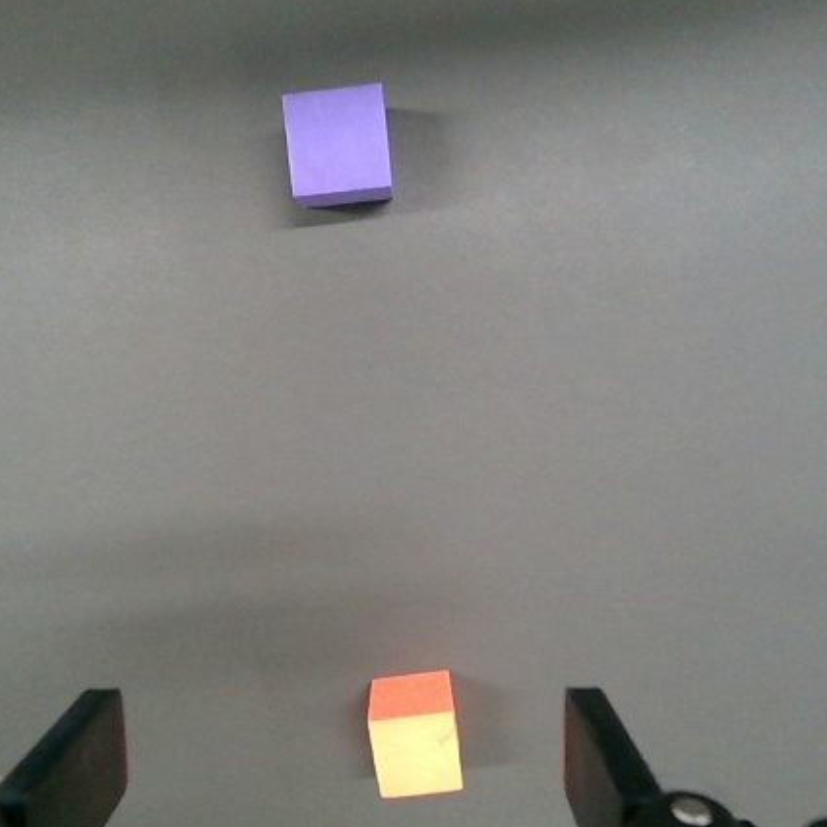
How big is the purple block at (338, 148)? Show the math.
Actual span ≈ 6.4 cm
Opposite edges: (332, 90), (344, 201)
Span in the image = √((344 − 332)² + (201 − 90)²) = 112 px
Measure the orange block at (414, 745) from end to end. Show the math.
Actual span ≈ 8.5 cm
Opposite edges: (406, 674), (420, 795)
Span in the image = √((420 − 406)² + (795 − 674)²) = 122 px
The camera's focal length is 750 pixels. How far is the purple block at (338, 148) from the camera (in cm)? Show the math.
Distance from the camera = focal length × actual span / span in the image = 750 × 6.4 / 112 = 42.9 cm
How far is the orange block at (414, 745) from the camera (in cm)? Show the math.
Distance from the camera = focal length × actual span / span in the image = 750 × 8.5 / 122 = 52.3 cm
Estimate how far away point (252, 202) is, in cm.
51.2
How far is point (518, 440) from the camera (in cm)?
53.8
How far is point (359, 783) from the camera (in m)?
0.600
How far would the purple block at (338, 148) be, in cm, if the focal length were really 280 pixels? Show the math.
Distance from the camera = focal length × actual span / span in the image = 280 × 6.4 / 112 = 16.0 cm
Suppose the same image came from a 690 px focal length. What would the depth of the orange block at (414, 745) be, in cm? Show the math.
Distance from the camera = focal length × actual span / span in the image = 690 × 8.5 / 122 = 48.1 cm
